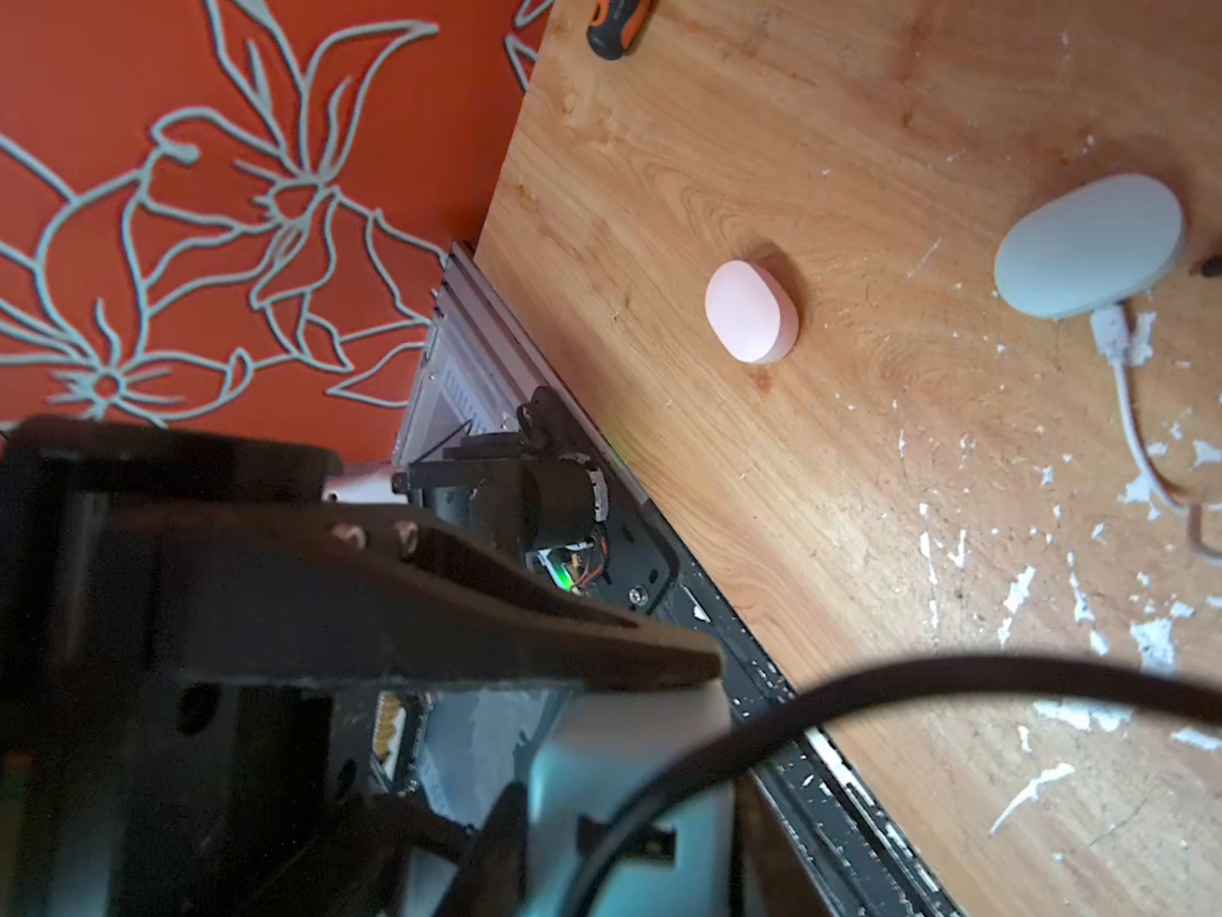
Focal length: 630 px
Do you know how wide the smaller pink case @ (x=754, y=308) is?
Around 6.3 centimetres across.
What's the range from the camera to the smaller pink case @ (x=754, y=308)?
About 34.8 centimetres from the camera.
